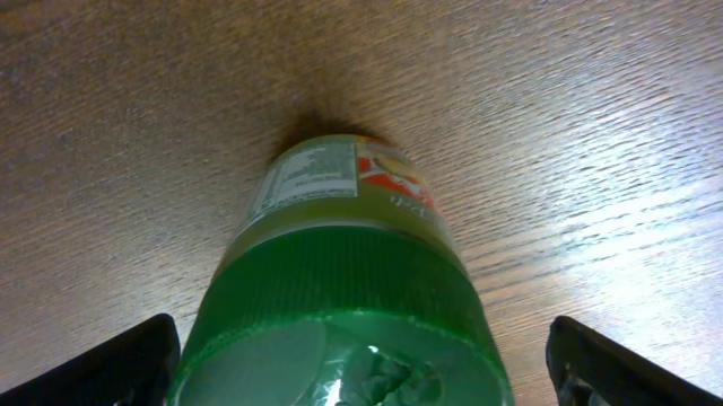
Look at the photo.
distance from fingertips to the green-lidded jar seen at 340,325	4 cm
